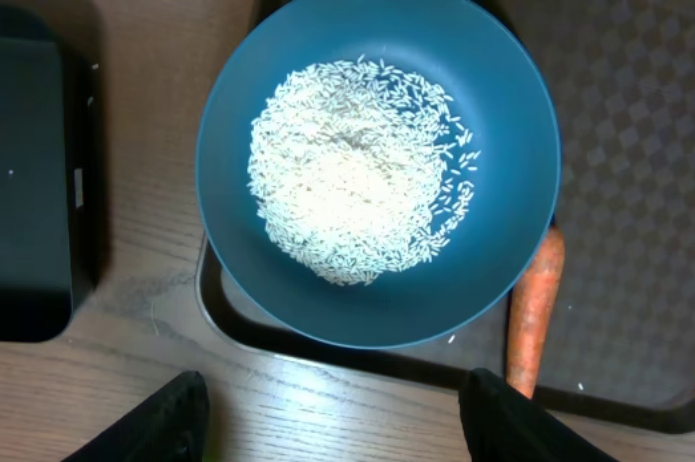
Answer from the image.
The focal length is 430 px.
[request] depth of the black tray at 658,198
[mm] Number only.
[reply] 301
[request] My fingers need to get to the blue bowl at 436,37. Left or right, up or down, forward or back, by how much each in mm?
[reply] right 59 / up 68 / forward 208
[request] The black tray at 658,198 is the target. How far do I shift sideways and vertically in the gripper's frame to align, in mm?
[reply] right 228 / down 34
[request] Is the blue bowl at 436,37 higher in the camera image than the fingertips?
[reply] yes
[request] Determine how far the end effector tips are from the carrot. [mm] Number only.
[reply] 228
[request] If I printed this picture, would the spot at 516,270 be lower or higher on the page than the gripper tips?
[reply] higher
